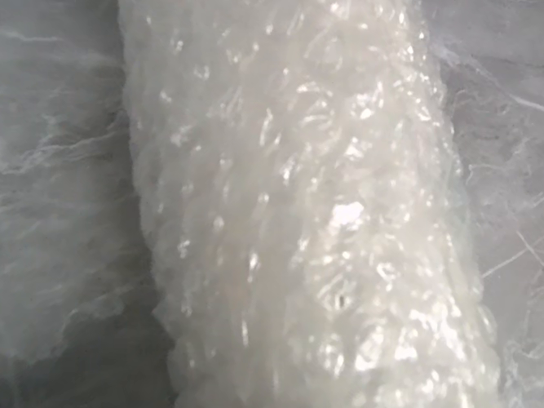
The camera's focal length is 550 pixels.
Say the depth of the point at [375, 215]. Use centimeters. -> 9.8 cm
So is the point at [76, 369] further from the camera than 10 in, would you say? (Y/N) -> N
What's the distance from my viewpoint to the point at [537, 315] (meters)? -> 0.180 m
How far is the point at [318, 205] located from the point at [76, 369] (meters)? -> 0.074 m
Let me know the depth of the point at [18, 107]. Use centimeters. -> 15.2 cm
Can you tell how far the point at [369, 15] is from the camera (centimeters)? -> 11.0 cm
